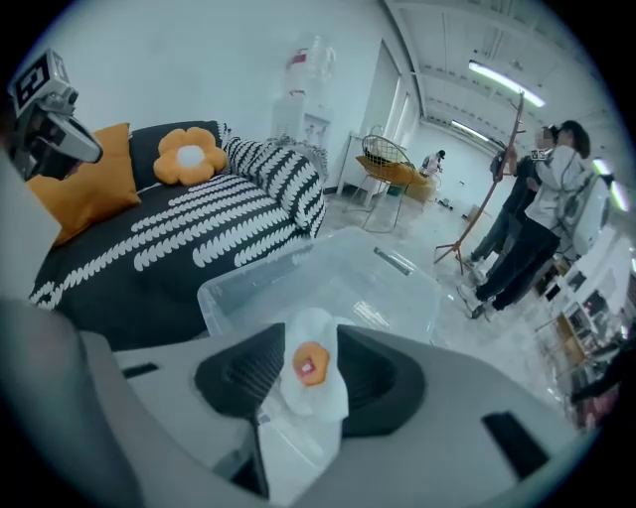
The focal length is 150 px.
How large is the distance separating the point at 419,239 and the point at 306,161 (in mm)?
1712

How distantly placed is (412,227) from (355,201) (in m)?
0.849

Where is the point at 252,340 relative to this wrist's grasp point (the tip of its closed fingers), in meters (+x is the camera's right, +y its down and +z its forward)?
(-0.028, 0.000, -0.027)

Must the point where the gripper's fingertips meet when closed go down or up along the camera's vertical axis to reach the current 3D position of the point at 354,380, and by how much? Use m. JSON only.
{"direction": "down", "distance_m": 0.036}

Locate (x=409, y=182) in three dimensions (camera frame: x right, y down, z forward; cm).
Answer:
(81.0, -58.7, 105.7)

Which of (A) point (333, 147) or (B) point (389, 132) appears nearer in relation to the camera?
(A) point (333, 147)

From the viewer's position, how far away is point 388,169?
1024mm

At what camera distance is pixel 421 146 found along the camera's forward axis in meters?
3.746

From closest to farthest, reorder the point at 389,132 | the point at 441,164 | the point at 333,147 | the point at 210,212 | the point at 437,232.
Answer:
the point at 210,212 < the point at 333,147 < the point at 437,232 < the point at 389,132 < the point at 441,164

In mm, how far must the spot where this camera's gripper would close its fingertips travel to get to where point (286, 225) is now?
397

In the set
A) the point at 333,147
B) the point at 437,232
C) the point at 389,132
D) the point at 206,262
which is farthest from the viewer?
the point at 389,132

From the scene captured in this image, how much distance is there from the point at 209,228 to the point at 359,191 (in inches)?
85.73

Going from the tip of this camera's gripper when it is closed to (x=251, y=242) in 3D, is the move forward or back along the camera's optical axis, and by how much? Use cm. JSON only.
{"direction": "forward", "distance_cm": 28.4}

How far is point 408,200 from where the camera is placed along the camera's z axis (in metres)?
2.901

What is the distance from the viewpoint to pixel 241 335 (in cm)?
8.1

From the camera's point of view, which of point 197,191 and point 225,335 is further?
point 197,191

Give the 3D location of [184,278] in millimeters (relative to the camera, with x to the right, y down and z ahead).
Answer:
(-275, 55, 266)

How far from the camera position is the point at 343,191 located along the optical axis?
210.8 cm

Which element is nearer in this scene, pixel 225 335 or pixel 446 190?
pixel 225 335

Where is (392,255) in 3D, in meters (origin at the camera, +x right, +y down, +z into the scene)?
(0.339, 0.012, 0.598)

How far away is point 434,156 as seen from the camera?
10.632ft

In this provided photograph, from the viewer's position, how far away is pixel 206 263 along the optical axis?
30.4 cm

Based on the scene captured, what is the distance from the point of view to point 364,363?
76 millimetres

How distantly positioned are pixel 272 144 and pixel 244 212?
291 mm

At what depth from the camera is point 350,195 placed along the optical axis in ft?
6.839

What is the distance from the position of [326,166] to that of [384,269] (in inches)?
18.32

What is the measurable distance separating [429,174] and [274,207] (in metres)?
5.162
